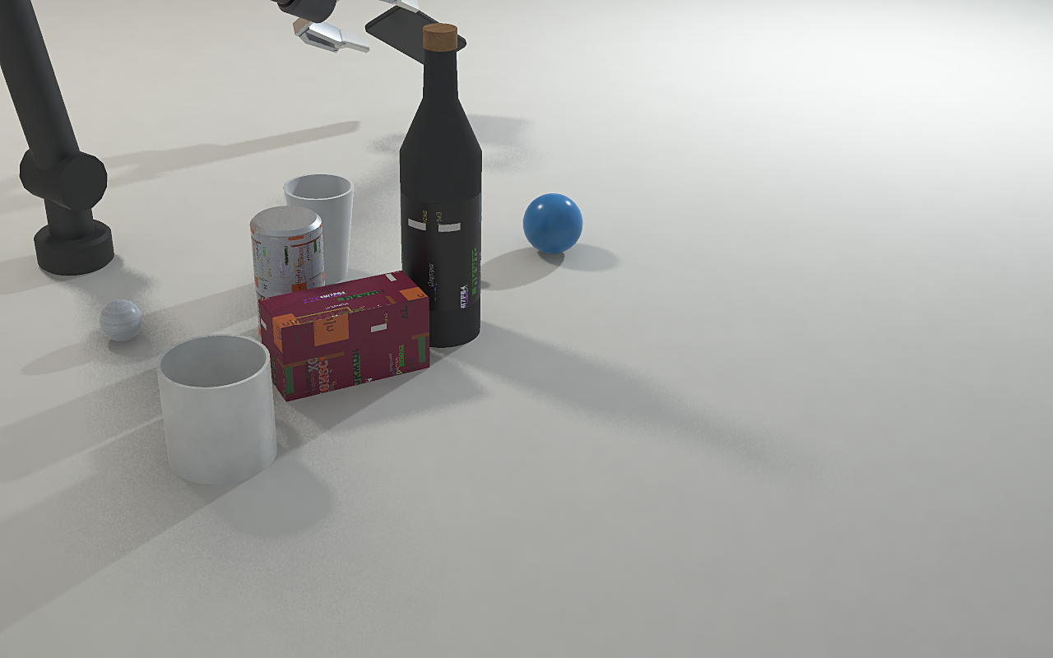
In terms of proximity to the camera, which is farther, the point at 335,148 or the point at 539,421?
the point at 335,148

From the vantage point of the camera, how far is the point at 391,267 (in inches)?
55.12

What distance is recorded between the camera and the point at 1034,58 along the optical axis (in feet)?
7.090

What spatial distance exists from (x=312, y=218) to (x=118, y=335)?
0.216 metres

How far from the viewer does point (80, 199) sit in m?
1.333

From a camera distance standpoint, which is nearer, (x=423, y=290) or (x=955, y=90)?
(x=423, y=290)

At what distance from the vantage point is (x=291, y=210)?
4.014ft

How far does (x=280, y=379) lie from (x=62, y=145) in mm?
371

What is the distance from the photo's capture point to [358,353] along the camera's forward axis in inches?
45.99

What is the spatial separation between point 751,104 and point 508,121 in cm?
37.0

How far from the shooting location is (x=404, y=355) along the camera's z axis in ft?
3.917

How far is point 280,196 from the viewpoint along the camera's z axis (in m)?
1.563

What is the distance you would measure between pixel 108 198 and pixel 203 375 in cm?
54.6

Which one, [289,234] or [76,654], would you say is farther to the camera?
[289,234]

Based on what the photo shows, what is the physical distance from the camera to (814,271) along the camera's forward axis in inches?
55.86

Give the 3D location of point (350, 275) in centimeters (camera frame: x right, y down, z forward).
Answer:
(-18.7, -5.6, 138.0)

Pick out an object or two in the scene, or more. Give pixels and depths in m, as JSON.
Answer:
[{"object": "cup", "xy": [330, 215], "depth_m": 1.316}]

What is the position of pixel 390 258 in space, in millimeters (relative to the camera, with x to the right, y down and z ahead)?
(-149, -77, 1420)
